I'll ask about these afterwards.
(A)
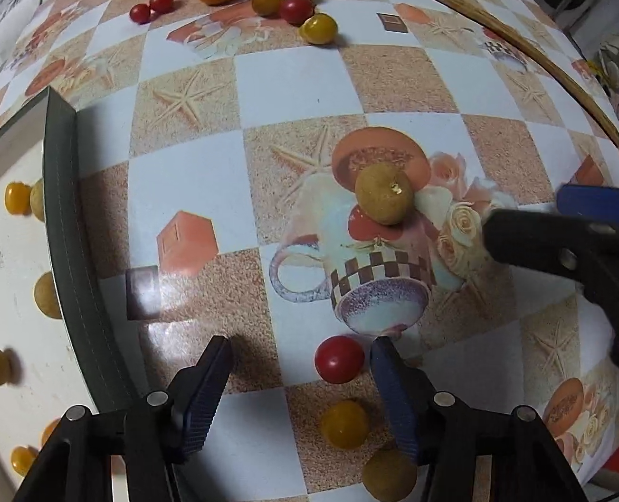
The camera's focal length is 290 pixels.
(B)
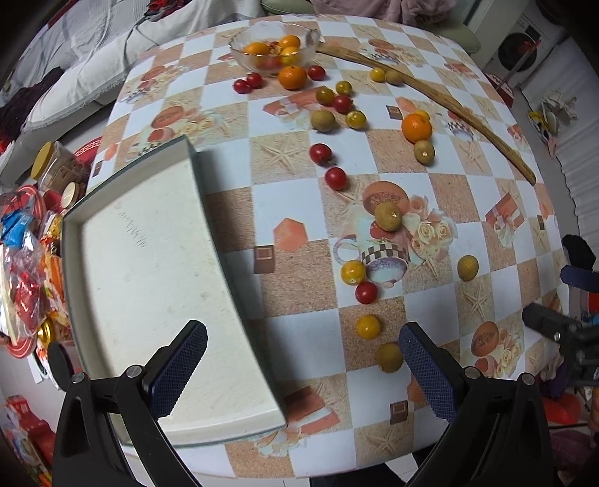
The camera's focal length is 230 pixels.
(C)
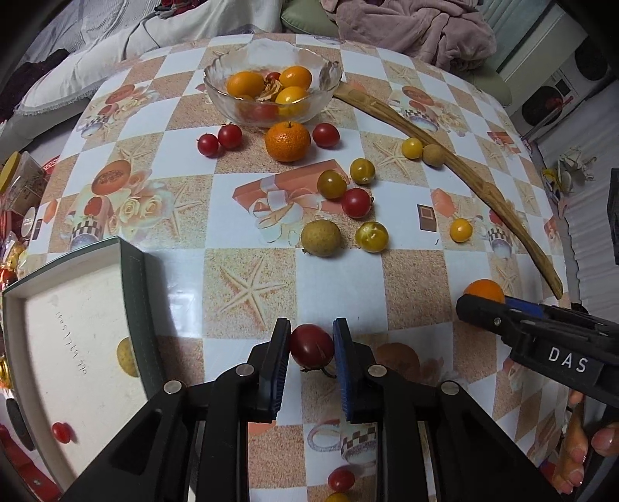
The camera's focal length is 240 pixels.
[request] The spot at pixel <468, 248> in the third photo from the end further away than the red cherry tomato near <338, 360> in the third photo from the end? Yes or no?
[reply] Yes.
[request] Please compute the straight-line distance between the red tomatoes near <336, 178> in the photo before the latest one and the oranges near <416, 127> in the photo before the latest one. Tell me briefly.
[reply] Just about 0.123 m.
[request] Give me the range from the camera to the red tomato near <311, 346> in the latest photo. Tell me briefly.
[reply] Roughly 0.108 m from the viewpoint.
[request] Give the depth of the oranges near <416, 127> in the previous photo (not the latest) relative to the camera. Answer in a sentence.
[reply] It's roughly 0.210 m from the lens.
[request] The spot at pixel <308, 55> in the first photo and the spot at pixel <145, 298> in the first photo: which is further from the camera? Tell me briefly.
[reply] the spot at pixel <308, 55> in the first photo
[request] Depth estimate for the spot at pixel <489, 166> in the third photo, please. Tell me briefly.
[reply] Looks like 0.244 m.
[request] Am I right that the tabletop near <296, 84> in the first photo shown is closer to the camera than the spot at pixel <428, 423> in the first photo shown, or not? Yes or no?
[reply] No.
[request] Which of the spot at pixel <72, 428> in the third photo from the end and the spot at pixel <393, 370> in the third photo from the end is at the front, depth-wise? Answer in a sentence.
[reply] The nearer one is the spot at pixel <72, 428> in the third photo from the end.
